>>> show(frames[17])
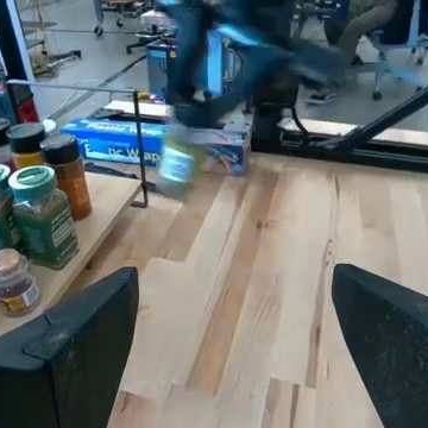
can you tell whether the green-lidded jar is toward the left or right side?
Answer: Left
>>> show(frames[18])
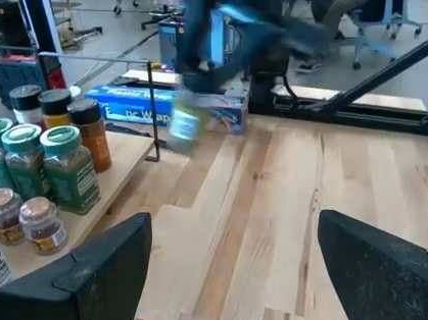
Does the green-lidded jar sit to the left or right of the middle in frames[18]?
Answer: Left
